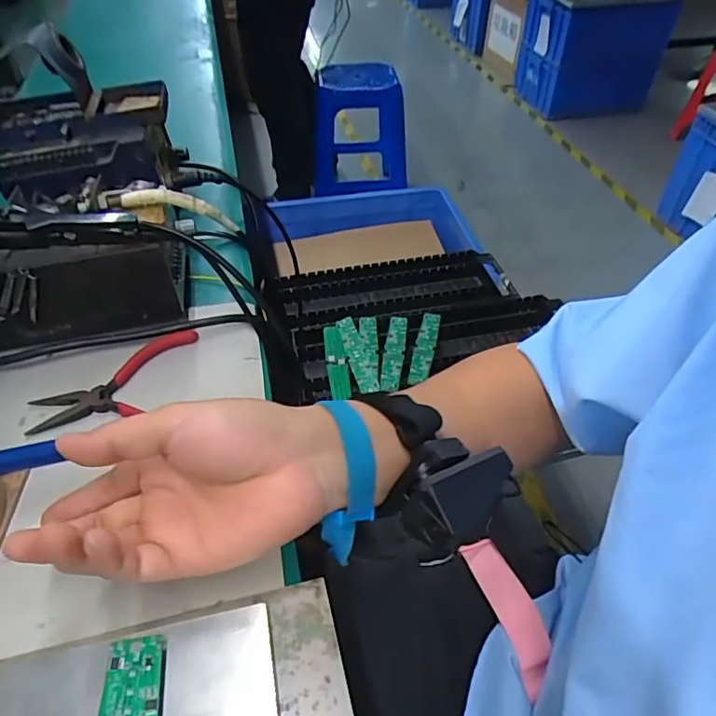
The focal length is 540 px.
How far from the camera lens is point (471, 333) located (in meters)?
0.81

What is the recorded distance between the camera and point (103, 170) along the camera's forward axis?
486 mm

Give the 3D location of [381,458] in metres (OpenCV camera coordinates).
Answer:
(0.013, 0.054, 0.292)

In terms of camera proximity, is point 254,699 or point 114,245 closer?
point 254,699

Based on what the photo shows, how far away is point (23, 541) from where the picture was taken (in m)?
0.26

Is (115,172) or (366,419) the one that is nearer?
(366,419)

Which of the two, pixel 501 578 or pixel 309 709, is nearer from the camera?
pixel 309 709

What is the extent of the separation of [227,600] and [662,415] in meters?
0.25

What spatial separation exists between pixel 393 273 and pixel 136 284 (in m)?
0.56

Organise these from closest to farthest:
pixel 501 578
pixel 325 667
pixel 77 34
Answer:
pixel 325 667 < pixel 501 578 < pixel 77 34

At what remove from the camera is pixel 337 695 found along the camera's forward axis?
259 millimetres

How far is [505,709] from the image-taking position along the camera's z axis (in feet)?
1.27

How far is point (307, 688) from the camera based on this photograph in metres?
0.26

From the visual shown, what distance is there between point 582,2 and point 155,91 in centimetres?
253.6

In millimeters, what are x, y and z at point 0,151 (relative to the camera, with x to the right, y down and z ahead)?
(-312, -180, 470)

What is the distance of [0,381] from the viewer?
391 mm

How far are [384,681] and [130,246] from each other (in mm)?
409

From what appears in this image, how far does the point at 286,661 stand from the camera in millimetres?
270

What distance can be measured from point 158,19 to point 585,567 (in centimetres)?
116.0

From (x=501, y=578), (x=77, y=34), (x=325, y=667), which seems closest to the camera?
(x=325, y=667)

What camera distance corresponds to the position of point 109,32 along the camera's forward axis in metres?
1.04

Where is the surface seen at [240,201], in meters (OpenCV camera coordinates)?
(-0.121, -0.161, 0.556)

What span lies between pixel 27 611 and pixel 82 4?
45.43 inches
